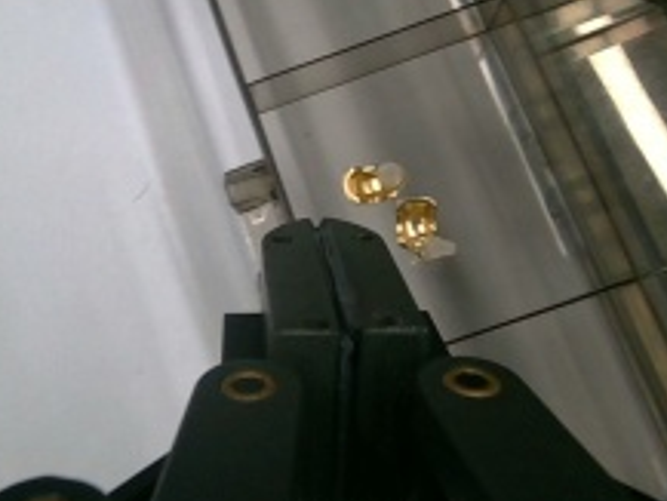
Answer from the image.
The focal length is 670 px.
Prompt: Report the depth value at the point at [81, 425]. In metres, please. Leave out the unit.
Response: 0.18

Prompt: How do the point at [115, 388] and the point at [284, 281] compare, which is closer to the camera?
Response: point at [284, 281]

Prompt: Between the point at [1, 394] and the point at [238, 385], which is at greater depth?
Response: point at [1, 394]

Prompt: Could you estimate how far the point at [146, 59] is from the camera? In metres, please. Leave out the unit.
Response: 0.21

